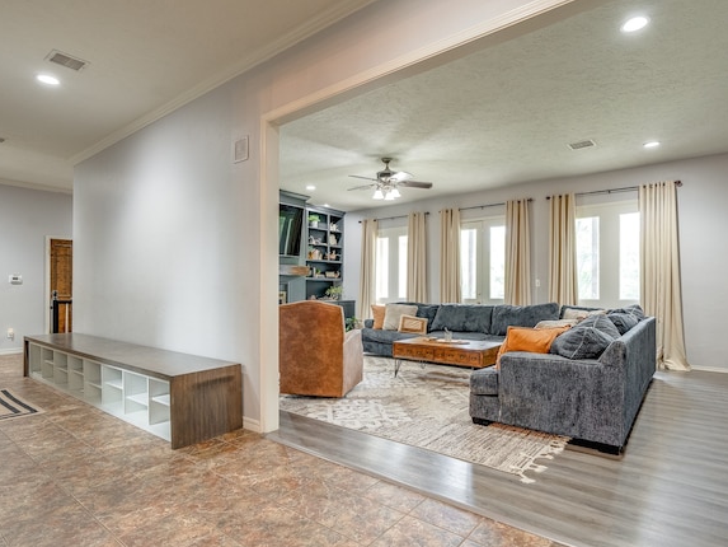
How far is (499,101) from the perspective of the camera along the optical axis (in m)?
3.87

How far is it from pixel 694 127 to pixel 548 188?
2363 millimetres

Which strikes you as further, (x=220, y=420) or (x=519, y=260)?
(x=519, y=260)

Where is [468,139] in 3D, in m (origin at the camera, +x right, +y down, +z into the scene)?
(1.27, -1.62, 4.90)

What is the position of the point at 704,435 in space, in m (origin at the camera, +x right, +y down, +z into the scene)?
(2.63, 1.25, 3.00)

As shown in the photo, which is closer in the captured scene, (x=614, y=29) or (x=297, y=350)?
(x=614, y=29)

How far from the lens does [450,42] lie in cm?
211

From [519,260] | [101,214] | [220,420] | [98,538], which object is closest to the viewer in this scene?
[98,538]

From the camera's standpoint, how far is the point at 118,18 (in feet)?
9.19

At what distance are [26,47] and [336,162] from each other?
344 centimetres

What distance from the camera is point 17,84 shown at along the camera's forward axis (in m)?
3.73

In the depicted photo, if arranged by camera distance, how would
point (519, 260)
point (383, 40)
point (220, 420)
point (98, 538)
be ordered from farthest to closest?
point (519, 260), point (220, 420), point (383, 40), point (98, 538)

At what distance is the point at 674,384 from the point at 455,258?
13.0ft

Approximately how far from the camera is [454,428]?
3.22m

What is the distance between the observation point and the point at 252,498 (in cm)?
216

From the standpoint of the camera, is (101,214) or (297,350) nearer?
(297,350)

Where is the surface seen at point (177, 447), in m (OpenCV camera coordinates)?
(-1.30, 1.21, 2.85)

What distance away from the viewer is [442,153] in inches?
213

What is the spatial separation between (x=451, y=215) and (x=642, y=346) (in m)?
4.58

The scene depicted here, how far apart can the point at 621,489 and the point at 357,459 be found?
5.08 feet

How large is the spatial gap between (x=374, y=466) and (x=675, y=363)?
518 centimetres

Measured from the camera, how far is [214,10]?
2.70 metres

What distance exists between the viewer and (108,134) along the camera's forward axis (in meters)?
4.89
